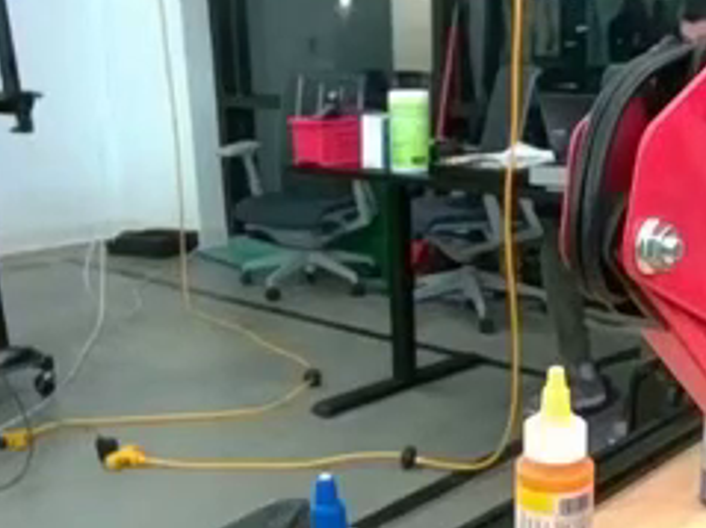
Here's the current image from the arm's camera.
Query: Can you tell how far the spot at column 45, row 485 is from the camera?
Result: approximately 265.6 centimeters
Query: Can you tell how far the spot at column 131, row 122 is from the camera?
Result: approximately 442.7 centimeters
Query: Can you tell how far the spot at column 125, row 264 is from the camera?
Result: approximately 490.9 centimeters
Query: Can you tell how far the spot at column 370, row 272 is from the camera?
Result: approximately 361.3 centimeters
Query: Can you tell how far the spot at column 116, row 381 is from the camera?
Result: approximately 330.5 centimeters
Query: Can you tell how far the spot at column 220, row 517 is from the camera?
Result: approximately 238.1 centimeters
